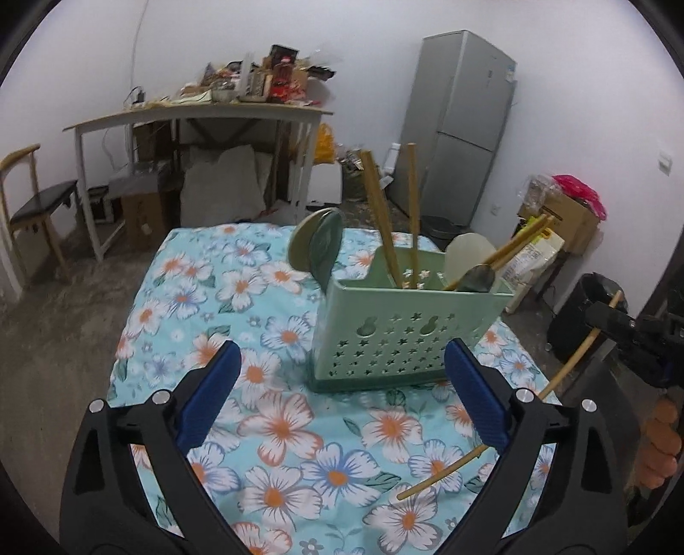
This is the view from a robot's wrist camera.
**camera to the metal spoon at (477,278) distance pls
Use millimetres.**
202 mm.

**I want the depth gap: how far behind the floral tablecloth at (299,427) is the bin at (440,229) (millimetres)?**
1337 mm.

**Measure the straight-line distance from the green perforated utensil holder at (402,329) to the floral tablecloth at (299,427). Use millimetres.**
130 mm.

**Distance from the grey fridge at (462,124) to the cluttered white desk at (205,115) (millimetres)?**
1699 mm.

